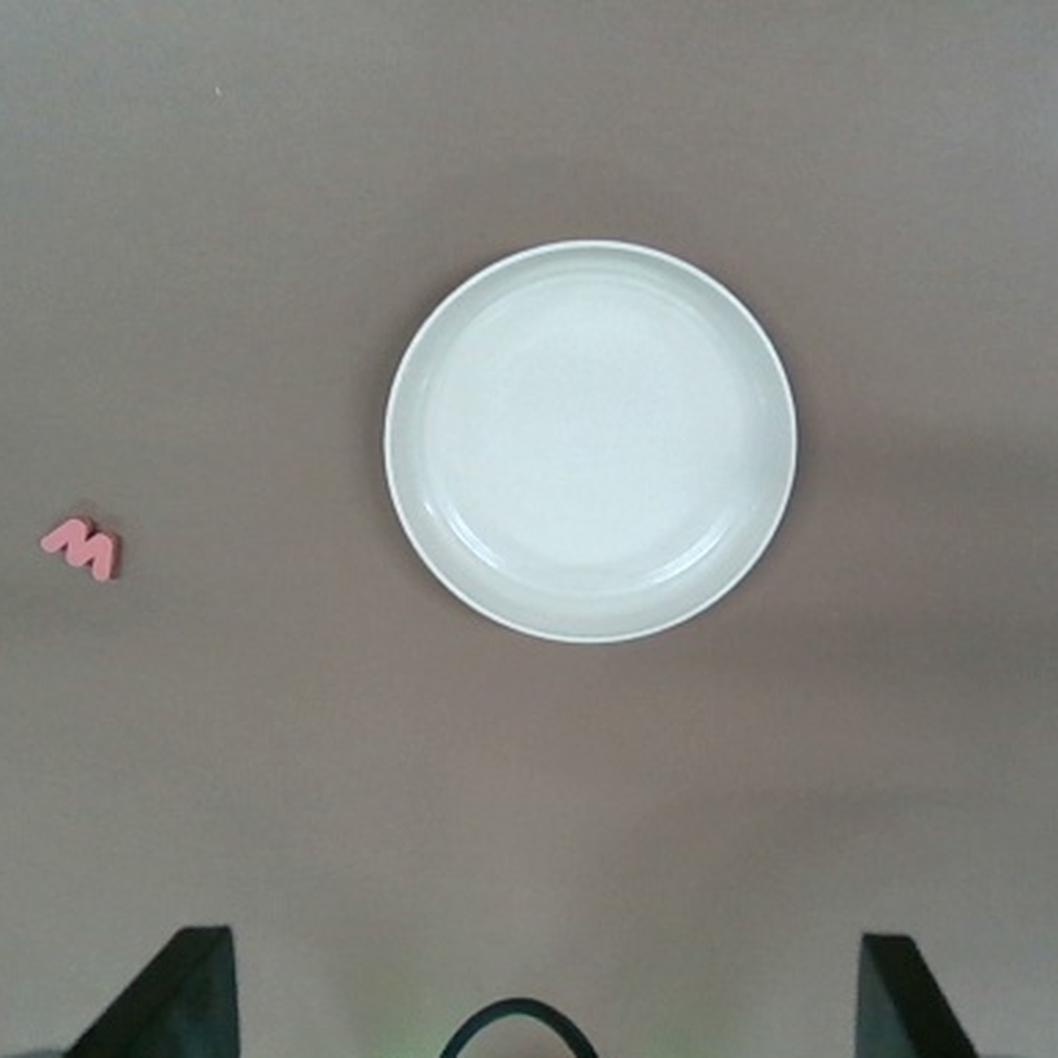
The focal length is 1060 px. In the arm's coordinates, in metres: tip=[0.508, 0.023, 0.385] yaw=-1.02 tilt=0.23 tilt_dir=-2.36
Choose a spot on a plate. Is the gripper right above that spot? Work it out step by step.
Plate: pixel (594, 416)
Where the gripper would land: (555, 436)
Offset right in the image ≈ 0.020 m
Offset up in the image ≈ 0.009 m
Image right, in the arm's axes = (cos(yaw), sin(yaw)) = (cos(-1.02), sin(-1.02)) = (0.523, -0.852)
Image up, in the arm's axes = (-sin(yaw), cos(yaw)) = (0.852, 0.523)
Move = offset right × image right + offset up × image up = 0.020 × (0.523, -0.852) + 0.009 × (0.852, 0.523) = (0.018, -0.012) m
Goal = tip + move = (0.508, 0.023) + (0.018, -0.012) = (0.526, 0.011) m
Distance to move = √(0.018² + (-0.012)²) = 0.022 m
Lined up (within 0.02 m)? 0.022 ≥ 0.02, so no
